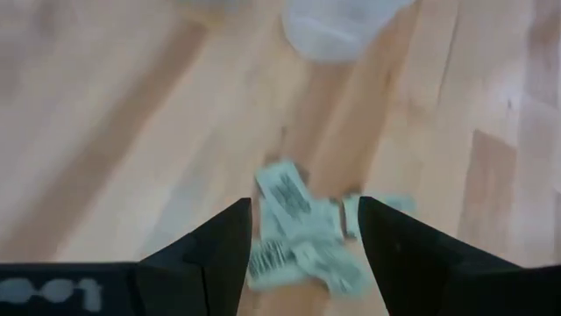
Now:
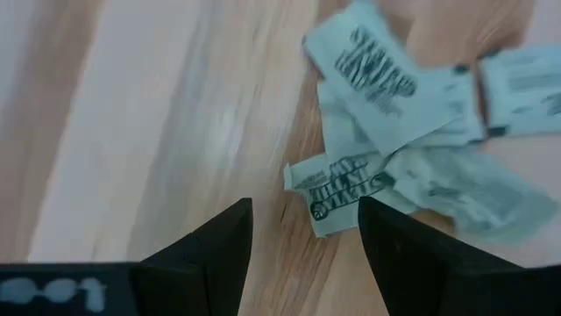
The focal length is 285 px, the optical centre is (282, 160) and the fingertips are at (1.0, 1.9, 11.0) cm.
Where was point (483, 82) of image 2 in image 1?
[344, 210]
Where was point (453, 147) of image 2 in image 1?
[328, 243]
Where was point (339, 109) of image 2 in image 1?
[270, 214]
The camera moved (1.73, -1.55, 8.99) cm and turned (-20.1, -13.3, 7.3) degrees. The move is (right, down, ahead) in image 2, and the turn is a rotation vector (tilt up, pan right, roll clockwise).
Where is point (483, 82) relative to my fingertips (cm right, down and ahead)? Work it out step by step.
In image 1: (344, 210)
Lens distortion: small
Without the rotation = (344, 210) rotated by (20.1, 13.3, -7.3) degrees = (419, 95)
Disparity in x = 419 − 483 = -64 px
Pixels from centre = 419 − 282 = 137 px
Depth = (focal length × move right − pixels from centre × move ahead) ÷ disparity = (285 × 1.73 − 137 × 8.99) ÷ (-64) = (493.05 − 1231.63) ÷ (-64) = -738.58 ÷ (-64) = 11.5 cm
Right of the camera = (x − centre x) × depth ÷ focal length = (483 − 282) × 11.5 ÷ 285 = 8.1 cm
Down from the camera = (y − centre y) × depth ÷ focal length = (82 − 160) × 11.5 ÷ 285 = -3.1 cm
From the fingertips = (right, down, depth) − fingertips = (8.1, -3.1, 11.5) − (1.0, 1.9, 11.0) = (7.1, -5.0, 0.5) cm
Between the fingers? no
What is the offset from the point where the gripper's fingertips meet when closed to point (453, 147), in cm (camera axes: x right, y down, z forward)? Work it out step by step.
In image 1: (328, 243)
Lens distortion: small
Without the rotation = (328, 243) rotated by (20.1, 13.3, -7.3) degrees = (402, 132)
Disparity in x = 402 − 453 = -51 px
Pixels from centre = 402 − 282 = 120 px
Depth = (focal length × move right − pixels from centre × move ahead) ÷ disparity = (285 × 1.73 − 120 × 8.99) ÷ (-51) = (493.05 − 1078.8) ÷ (-51) = -585.75 ÷ (-51) = 11.5 cm
Right of the camera = (x − centre x) × depth ÷ focal length = (453 − 282) × 11.5 ÷ 285 = 6.9 cm
Down from the camera = (y − centre y) × depth ÷ focal length = (147 − 160) × 11.5 ÷ 285 = -0.5 cm
From the fingertips = (right, down, depth) − fingertips = (6.9, -0.5, 11.5) − (1.0, 1.9, 11.0) = (5.9, -2.4, 0.5) cm
Between the fingers? no
